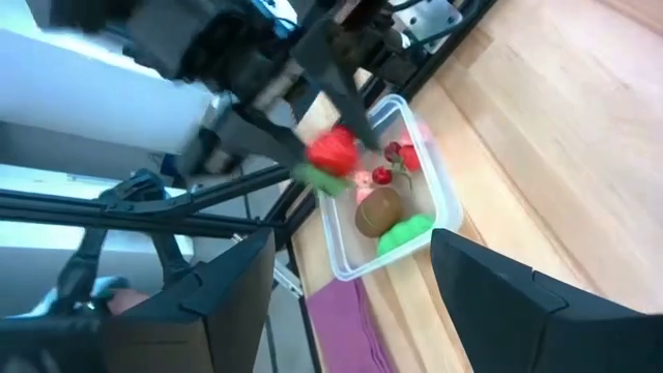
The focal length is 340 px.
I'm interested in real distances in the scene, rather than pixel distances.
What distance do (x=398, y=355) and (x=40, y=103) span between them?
438.3cm

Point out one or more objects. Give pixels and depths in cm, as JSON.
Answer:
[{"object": "brown kiwi-like ball", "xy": [378, 211], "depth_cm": 39.7}, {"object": "tupperware", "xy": [448, 211], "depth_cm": 29.7}]

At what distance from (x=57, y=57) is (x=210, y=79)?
4000mm

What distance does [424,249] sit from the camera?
0.382 m

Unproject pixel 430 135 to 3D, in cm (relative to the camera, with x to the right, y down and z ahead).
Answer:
(11.9, -5.9, 40.0)

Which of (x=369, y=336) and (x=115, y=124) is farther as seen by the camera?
(x=115, y=124)

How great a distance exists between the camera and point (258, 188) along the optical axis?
48.2 centimetres

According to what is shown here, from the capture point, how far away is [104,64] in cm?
327.7

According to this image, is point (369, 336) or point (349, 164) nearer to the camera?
point (349, 164)

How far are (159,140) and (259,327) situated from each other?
4.495 m

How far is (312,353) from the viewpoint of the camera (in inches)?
20.13

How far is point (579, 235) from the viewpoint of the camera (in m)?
0.263

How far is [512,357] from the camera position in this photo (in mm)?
70

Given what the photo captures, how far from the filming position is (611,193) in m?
0.251

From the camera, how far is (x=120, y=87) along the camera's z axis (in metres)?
3.483

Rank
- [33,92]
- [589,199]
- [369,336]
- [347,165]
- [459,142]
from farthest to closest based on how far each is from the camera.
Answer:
[33,92] > [369,336] > [459,142] > [589,199] > [347,165]

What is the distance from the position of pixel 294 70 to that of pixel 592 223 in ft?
0.826

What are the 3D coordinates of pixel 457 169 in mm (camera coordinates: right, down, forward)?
(138, -16, 363)
